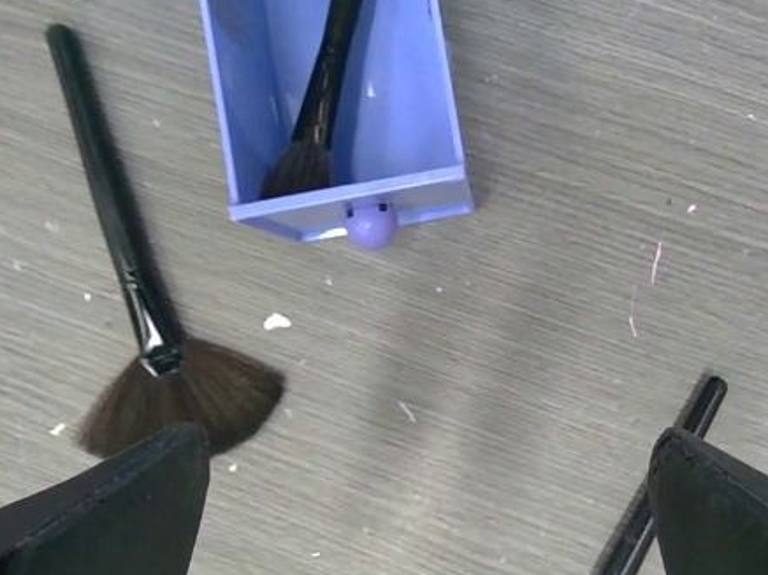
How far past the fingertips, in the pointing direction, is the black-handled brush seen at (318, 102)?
It's 0.163 m.
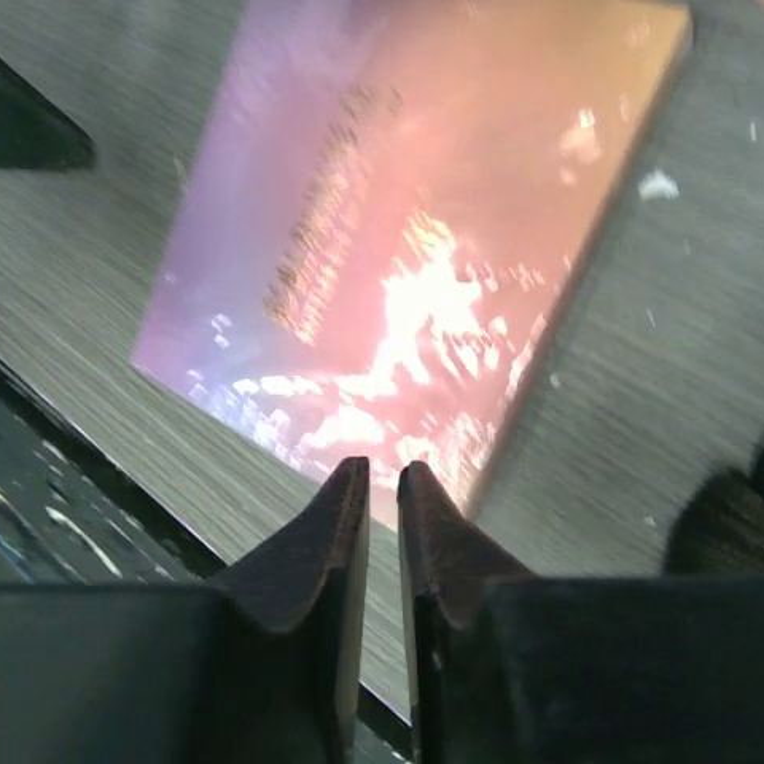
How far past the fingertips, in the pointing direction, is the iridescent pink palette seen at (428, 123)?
It's 0.118 m.
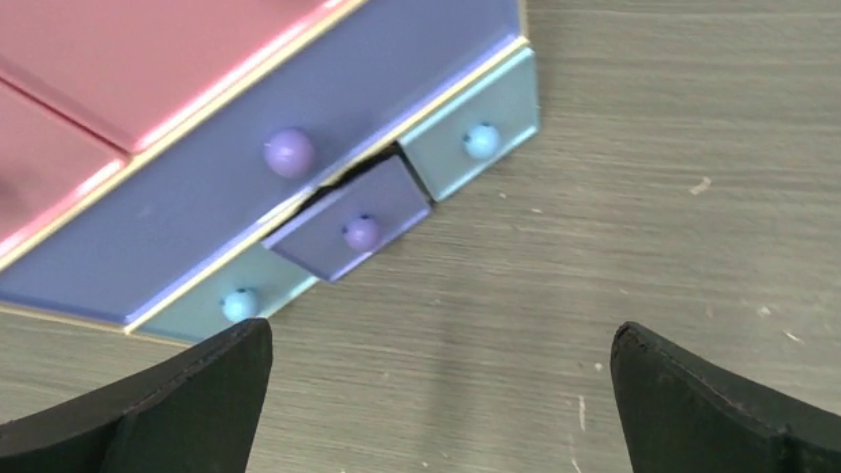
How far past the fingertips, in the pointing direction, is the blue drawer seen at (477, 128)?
It's 0.160 m.
